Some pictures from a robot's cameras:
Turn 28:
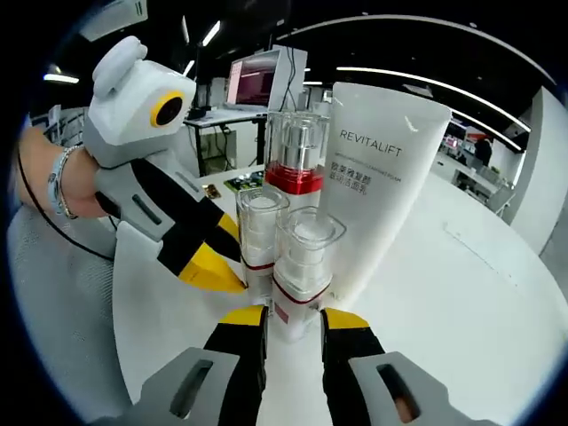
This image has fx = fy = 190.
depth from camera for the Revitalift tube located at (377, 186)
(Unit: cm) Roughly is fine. Roughly 8 centimeters.
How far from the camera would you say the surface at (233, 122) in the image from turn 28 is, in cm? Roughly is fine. 49 centimeters from the camera.
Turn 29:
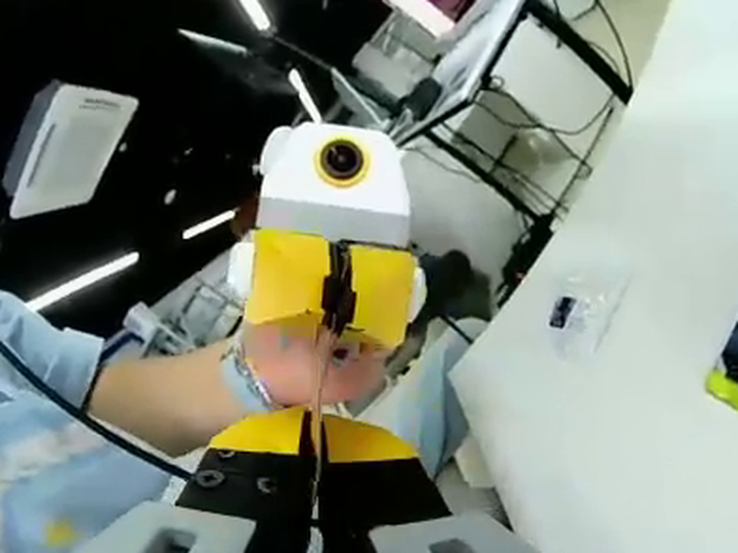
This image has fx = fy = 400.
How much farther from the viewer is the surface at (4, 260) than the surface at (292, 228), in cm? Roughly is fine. Around 192 centimeters deeper.
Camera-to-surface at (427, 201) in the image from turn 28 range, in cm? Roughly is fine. Maybe 44 centimeters.
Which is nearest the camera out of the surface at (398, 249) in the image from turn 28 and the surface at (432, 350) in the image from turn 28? The surface at (432, 350) in the image from turn 28, by the look of it.
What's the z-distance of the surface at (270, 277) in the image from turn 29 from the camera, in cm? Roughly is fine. Close to 10 centimeters.
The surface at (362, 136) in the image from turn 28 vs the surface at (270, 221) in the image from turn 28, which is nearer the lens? The surface at (362, 136) in the image from turn 28.
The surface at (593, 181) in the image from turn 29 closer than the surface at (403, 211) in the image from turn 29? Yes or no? No
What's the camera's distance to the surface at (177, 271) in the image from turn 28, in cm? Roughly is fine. I'd say 10 centimeters.
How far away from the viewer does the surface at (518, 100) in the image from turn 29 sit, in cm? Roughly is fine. Approximately 158 centimeters.
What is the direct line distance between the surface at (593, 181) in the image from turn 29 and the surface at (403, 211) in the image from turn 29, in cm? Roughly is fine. Looks like 21 centimeters.
